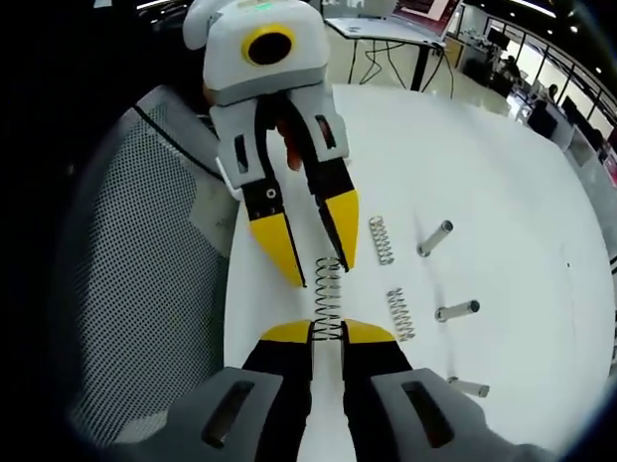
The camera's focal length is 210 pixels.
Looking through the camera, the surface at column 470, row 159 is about 11 inches away.
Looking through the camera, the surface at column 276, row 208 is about 5 inches away.
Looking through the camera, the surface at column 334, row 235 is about 5 inches away.
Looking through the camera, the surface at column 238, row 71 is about 3 inches away.
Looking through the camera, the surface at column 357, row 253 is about 8 inches away.
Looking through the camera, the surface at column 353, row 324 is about 4 inches away.
